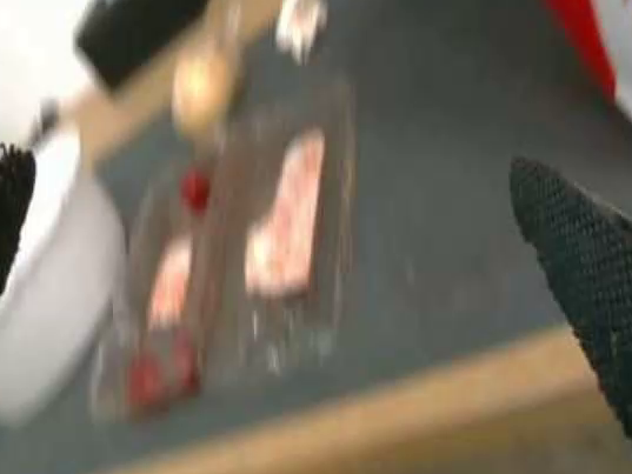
Query: What is the distance between the camera and the point at 558,452?
A: 562 mm
B: 1998 mm
C: 1059 mm
D: 298 mm
Result: D
Query: depth of the point at 78,422
A: 2276 mm
B: 4952 mm
C: 481 mm
D: 1046 mm
Result: C
Query: the depth at the point at 27,89?
A: 1048 mm
B: 4647 mm
C: 2207 mm
Result: A
Query: what is distance of the point at 48,195 to the camera
A: 949 mm
B: 620 mm
Result: B
Query: Of the point at 361,60 and the point at 356,368, is the latter farther from the camera?
A: Yes
B: No
Result: B
